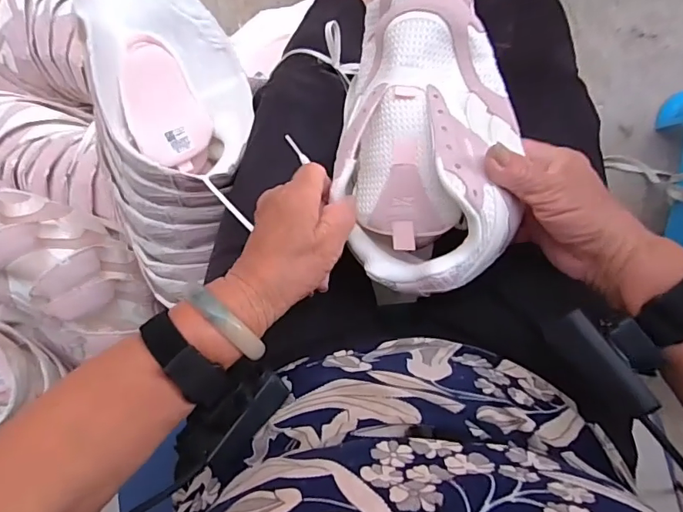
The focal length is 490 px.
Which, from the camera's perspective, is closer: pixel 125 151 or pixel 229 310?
pixel 229 310

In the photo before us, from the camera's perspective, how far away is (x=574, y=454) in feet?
1.028

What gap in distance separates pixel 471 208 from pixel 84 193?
525 millimetres

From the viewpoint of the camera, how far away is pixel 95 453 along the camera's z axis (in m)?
0.253

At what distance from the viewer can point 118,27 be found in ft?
1.341

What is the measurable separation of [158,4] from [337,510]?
0.436 meters

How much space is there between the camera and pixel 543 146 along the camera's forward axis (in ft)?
1.182

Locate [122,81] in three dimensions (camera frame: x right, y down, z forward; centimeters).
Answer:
(-19.5, -15.5, 41.9)

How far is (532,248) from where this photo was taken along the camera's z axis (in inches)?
15.48

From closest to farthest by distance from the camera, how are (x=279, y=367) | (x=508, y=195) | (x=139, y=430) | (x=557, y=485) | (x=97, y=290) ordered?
(x=557, y=485), (x=139, y=430), (x=508, y=195), (x=279, y=367), (x=97, y=290)

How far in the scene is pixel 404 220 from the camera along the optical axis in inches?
14.10

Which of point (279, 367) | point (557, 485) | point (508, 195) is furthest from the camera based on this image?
point (279, 367)

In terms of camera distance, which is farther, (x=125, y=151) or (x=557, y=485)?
(x=125, y=151)

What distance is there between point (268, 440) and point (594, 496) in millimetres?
181

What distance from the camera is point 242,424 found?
0.326m

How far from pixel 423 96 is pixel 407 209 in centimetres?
8.0

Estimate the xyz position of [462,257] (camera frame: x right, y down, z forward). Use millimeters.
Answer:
(79, 1, 330)

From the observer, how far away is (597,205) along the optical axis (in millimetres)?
319

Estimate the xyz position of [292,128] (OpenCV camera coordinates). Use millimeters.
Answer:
(-42, -106, 403)

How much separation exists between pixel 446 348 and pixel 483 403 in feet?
0.184

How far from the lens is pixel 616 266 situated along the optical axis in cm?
31.6

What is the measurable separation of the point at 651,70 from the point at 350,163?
0.609 metres

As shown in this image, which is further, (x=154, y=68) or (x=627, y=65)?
(x=627, y=65)
